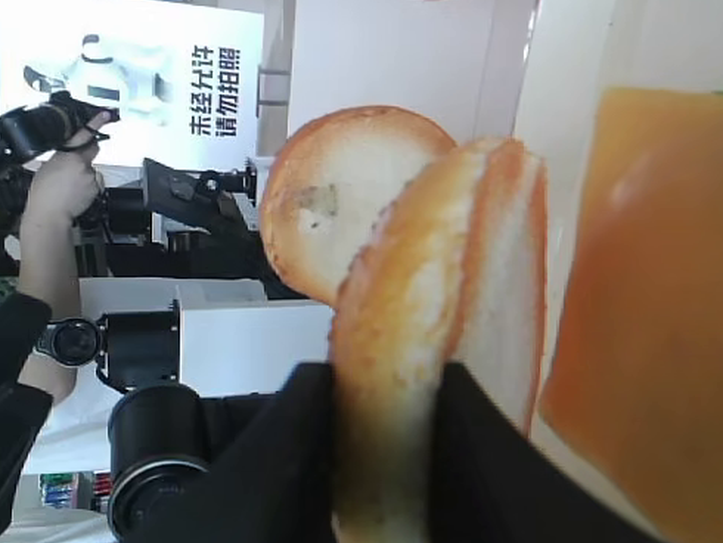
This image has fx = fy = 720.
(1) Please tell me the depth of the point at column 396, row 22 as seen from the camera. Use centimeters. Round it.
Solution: Approx. 43cm.
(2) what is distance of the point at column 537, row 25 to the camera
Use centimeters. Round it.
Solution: Approx. 24cm.
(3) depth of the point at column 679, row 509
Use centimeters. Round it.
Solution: Approx. 14cm.
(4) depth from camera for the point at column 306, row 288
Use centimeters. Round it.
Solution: Approx. 32cm.
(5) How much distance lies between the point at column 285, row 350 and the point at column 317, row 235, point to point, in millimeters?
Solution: Approx. 722mm.
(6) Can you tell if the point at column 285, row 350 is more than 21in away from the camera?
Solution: Yep.
